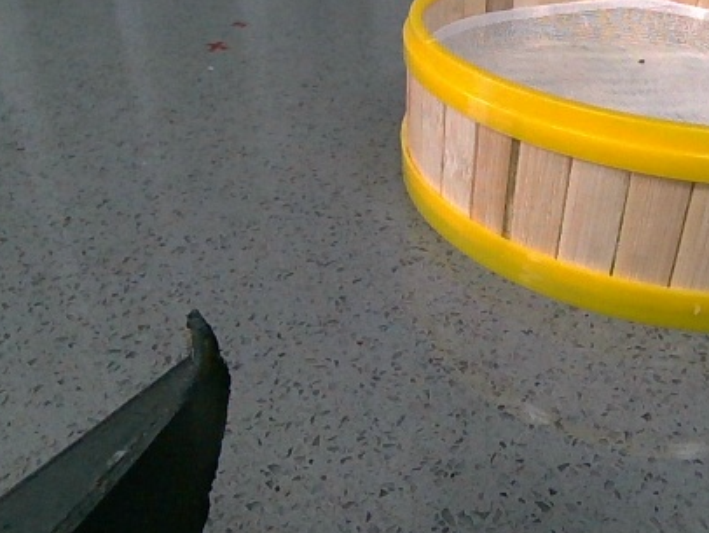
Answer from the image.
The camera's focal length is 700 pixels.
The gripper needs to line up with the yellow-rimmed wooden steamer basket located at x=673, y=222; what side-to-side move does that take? 0.055 m to the right
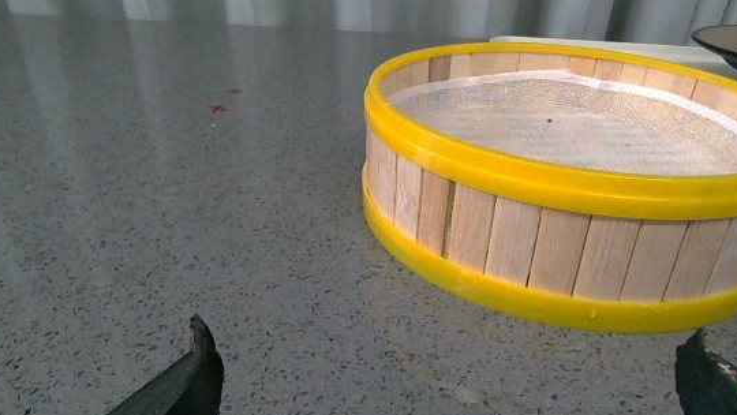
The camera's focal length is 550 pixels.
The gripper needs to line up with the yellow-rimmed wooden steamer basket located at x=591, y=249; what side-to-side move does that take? 0.063 m to the right
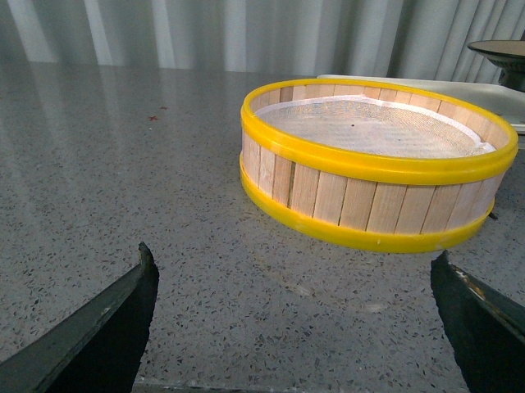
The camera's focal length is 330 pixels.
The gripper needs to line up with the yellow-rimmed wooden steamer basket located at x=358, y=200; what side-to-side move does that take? 0.050 m to the right
